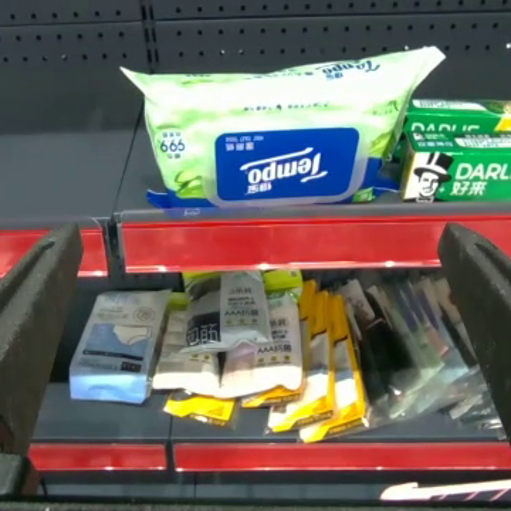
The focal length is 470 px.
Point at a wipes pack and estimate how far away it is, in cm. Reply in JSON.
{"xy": [281, 128], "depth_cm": 29.0}
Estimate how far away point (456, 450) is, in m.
0.672
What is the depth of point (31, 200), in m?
0.388
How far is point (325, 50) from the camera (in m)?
0.573
